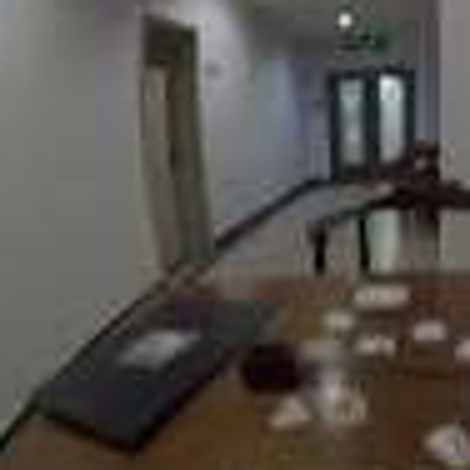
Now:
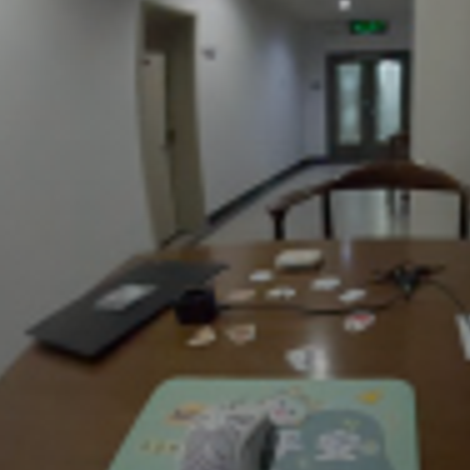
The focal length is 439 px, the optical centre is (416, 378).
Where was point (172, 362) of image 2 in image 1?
[257, 455]
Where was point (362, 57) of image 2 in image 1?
[363, 74]
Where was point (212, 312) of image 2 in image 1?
[294, 375]
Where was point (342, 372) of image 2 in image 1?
out of view
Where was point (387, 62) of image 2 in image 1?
[388, 79]
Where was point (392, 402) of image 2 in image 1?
out of view
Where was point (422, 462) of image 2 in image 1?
out of view
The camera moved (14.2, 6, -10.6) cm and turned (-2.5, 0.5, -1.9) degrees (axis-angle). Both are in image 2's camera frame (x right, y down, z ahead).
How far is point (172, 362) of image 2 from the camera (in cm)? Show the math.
In image 1: (257, 455)
Lens distortion: too large to triangulate
Depth ≈ 43.9 cm
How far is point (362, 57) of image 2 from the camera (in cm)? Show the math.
In image 1: (363, 74)
Lens distortion: too large to triangulate
Depth ≈ 546.5 cm
